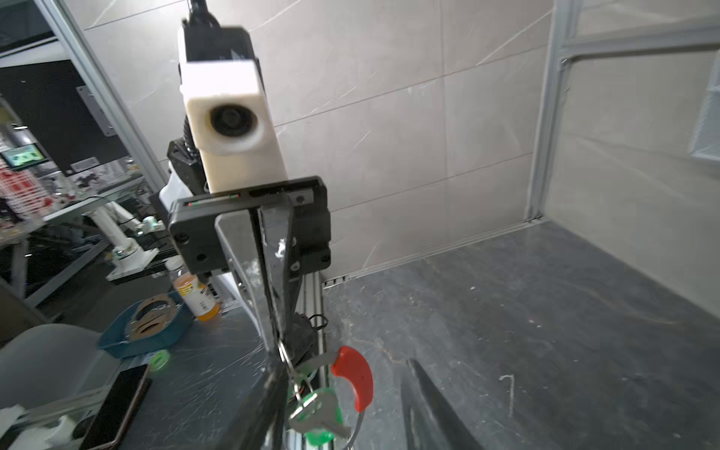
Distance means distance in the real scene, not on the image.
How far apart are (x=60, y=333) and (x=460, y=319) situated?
1.248 metres

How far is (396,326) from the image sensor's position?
587 millimetres

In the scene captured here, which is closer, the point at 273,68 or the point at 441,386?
the point at 441,386

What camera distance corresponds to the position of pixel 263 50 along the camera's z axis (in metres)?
0.551

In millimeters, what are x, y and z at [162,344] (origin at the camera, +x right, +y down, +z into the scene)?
(-493, 305, 688)

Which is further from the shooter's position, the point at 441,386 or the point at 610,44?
the point at 610,44

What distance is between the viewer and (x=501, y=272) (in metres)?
0.637

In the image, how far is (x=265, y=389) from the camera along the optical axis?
0.251 feet

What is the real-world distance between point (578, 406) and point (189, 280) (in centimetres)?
85.9

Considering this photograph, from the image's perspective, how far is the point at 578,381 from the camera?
1.372 feet

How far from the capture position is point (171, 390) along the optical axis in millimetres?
590

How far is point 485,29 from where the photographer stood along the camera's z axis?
58.9 centimetres

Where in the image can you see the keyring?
(354, 376)

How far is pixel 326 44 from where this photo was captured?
1.843ft

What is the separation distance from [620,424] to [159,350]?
96.6cm

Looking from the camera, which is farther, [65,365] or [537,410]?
[65,365]

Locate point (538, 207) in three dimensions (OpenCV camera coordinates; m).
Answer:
(0.618, -0.053, 0.799)

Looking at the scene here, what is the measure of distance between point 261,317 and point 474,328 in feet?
1.789
